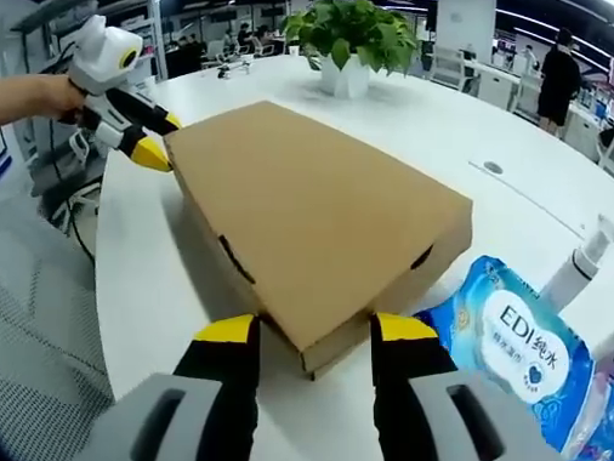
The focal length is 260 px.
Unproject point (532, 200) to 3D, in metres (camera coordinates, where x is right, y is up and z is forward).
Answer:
(0.363, 0.037, 0.291)

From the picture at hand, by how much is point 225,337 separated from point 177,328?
13.6 cm

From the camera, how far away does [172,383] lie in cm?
5.9

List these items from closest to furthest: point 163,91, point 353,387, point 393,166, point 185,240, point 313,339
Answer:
point 313,339 → point 353,387 → point 393,166 → point 185,240 → point 163,91

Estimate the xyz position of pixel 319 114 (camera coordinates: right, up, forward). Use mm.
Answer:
(28, 257, 526)

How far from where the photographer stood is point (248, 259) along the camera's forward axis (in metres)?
0.13

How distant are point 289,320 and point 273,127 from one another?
204 millimetres

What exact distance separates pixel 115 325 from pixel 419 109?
2.405 feet

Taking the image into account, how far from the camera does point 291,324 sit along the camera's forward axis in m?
0.10

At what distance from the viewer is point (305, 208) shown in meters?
0.15

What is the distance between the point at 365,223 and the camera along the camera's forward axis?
0.14m

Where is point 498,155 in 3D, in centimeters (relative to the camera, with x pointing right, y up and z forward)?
(38.8, 14.1, 39.5)

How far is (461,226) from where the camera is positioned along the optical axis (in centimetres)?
14.5

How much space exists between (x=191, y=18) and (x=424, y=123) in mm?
6834

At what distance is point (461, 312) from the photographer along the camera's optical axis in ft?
0.50

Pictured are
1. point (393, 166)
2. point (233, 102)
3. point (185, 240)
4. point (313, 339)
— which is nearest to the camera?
point (313, 339)

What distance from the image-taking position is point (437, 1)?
10.427 ft

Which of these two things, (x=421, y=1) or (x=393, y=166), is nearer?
(x=393, y=166)

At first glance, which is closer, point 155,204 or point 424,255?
point 424,255

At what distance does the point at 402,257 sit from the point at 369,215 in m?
0.03

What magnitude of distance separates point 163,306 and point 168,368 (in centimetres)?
6.2

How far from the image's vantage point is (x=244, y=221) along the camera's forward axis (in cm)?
14.7

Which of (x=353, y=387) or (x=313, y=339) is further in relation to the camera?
(x=353, y=387)
